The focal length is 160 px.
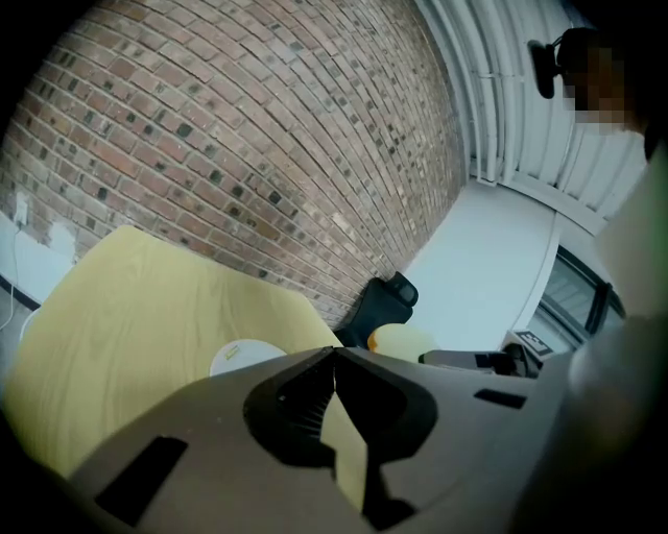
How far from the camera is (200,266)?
12.82 inches

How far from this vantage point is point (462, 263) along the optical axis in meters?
1.22

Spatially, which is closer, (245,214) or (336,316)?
(245,214)

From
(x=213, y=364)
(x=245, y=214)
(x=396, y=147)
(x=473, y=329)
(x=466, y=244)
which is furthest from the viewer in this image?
(x=466, y=244)

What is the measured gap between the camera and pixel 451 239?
1.35 m

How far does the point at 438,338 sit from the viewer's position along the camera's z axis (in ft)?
3.71

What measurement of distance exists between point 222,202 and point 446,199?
70.34 inches

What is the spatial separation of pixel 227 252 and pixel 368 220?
0.74 meters

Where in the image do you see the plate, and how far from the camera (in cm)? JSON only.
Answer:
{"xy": [243, 358], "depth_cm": 20.8}

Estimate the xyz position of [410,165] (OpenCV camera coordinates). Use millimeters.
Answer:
(489, -651, 831)

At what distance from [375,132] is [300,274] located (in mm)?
812

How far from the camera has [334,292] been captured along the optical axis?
3.472 feet

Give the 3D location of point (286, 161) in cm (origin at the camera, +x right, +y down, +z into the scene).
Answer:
(-17.1, -39.5, 50.2)

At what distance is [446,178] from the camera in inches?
44.46

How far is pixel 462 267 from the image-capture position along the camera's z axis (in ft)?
3.97

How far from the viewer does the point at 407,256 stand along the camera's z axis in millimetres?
1378

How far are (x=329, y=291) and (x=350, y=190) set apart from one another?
0.62m

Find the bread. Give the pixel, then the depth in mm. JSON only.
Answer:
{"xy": [402, 340], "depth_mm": 192}

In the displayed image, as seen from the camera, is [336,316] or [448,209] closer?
[336,316]
